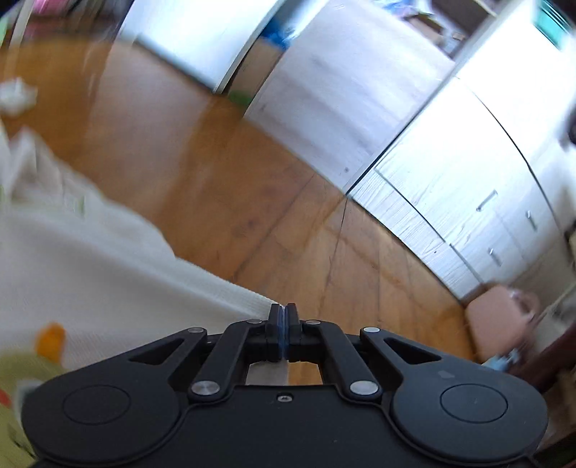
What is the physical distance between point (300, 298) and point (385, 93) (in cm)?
71.0

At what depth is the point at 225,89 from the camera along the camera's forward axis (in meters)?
0.91

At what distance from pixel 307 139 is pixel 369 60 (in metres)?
0.35

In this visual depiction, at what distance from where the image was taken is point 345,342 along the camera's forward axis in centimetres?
8.2

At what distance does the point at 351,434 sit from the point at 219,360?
41 mm

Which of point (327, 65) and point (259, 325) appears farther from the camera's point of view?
point (327, 65)

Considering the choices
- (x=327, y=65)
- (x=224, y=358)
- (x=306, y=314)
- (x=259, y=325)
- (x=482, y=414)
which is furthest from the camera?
(x=327, y=65)

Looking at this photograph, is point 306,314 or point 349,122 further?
point 349,122

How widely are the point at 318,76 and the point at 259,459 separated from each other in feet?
3.04

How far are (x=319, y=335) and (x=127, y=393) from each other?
0.07 meters

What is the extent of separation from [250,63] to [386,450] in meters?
1.11

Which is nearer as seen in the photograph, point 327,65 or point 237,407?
point 237,407

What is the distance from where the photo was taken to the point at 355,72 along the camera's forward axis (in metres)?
0.69

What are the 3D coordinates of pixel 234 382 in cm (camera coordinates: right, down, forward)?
(-1.2, 3.4, 6.3)

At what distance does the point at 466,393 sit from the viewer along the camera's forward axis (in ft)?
0.15

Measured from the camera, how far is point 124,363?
62mm

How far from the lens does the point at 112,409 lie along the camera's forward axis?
4.3cm

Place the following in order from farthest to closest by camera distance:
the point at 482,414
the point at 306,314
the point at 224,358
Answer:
1. the point at 306,314
2. the point at 224,358
3. the point at 482,414

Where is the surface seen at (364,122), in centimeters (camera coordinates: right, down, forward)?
(26.5, -41.0, 75.9)

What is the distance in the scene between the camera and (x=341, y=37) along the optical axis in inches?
25.53

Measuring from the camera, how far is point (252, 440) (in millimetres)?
42

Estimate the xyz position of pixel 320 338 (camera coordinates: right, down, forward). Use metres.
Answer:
(0.014, 0.031, 0.090)

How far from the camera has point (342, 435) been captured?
4.2 cm
